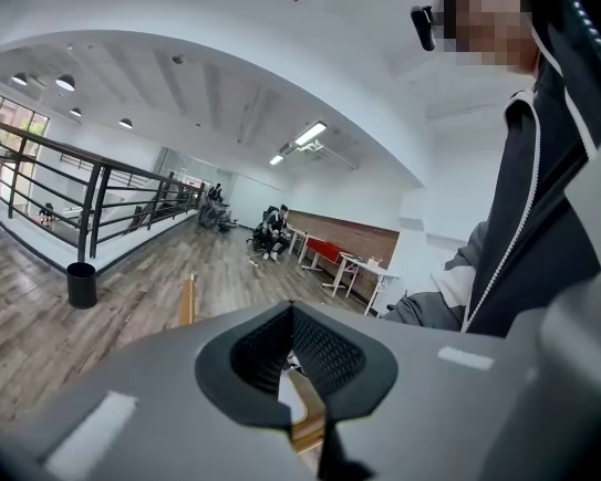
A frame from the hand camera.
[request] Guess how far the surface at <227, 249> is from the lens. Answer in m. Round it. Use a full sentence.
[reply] The depth of the surface at <227, 249> is 3.3 metres.
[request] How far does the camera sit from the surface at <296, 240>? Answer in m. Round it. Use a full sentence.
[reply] The camera sees the surface at <296, 240> at a depth of 5.2 metres.
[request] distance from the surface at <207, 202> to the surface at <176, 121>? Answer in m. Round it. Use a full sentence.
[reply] The real-world distance between the surface at <207, 202> and the surface at <176, 121> is approximately 3.6 metres.
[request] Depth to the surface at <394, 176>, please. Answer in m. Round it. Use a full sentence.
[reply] The surface at <394, 176> is at a depth of 2.9 metres.
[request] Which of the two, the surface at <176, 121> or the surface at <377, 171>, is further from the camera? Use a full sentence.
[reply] Seen from the camera, of the surface at <176, 121> and the surface at <377, 171> the further one is the surface at <176, 121>.
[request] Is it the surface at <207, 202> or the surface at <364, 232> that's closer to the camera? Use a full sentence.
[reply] Comparing how far the surface at <207, 202> and the surface at <364, 232> are from the camera, the nearer is the surface at <364, 232>.
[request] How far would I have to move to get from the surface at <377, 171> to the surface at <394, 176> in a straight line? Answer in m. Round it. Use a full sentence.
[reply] The surface at <394, 176> lies at a distance from the surface at <377, 171> of about 0.5 metres.
